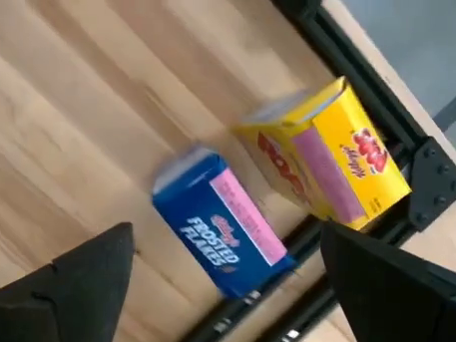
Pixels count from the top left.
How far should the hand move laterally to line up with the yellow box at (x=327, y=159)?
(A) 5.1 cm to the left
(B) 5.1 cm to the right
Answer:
B
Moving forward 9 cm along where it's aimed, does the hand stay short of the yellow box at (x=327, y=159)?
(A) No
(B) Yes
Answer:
A
